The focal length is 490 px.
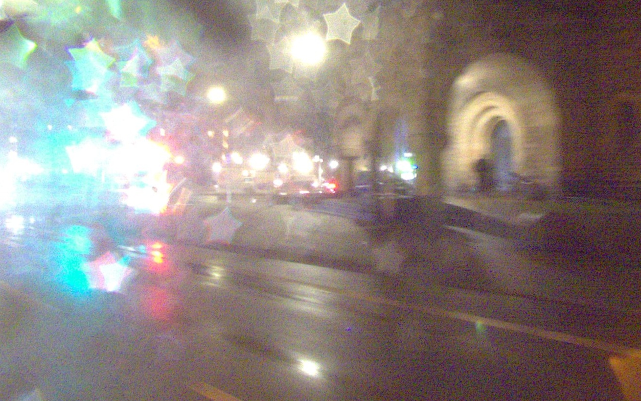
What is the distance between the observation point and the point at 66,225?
1648cm

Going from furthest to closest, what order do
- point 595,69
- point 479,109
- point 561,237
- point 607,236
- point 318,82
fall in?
point 318,82 → point 479,109 → point 595,69 → point 607,236 → point 561,237

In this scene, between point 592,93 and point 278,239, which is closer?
point 278,239

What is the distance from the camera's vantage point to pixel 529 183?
1750 cm

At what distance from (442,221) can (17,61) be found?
57229 millimetres

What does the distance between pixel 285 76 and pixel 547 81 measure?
50.0 m

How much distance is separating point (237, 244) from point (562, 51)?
42.2ft

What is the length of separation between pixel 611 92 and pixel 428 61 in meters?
7.02

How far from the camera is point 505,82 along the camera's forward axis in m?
17.8

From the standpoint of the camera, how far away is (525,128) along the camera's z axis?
17.7 metres

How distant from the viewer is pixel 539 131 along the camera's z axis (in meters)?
17.2

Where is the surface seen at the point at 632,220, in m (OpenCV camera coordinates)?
(7.61, 0.45, 11.88)

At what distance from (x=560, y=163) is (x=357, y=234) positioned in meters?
9.08

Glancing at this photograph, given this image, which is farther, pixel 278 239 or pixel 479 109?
pixel 479 109

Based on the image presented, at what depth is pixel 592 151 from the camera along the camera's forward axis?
662 inches

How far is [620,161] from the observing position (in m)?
16.3

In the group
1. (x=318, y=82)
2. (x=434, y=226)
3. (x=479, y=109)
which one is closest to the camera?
(x=434, y=226)

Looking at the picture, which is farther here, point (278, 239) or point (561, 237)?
point (278, 239)

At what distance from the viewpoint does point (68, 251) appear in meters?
9.98

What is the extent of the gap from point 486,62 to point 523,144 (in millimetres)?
3290

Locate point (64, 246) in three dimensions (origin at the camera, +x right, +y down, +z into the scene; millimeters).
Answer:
(-5614, 970, 10845)

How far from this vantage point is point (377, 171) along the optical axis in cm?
1754

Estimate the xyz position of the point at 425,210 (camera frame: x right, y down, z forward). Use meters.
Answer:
(3.06, 0.26, 14.21)
